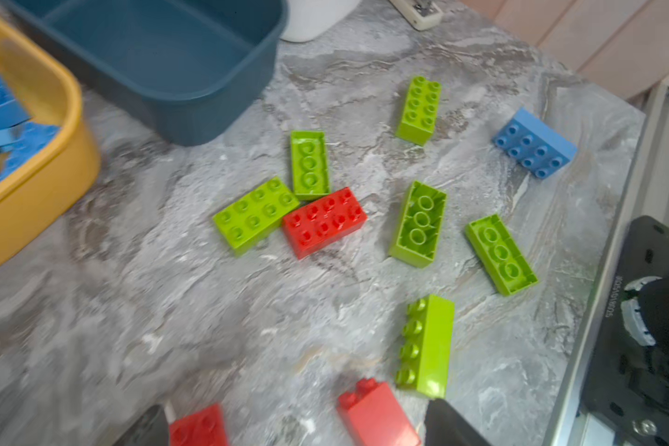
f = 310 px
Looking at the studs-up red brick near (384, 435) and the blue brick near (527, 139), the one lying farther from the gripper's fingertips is the blue brick.
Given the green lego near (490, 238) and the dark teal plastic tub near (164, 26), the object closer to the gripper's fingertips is the green lego.
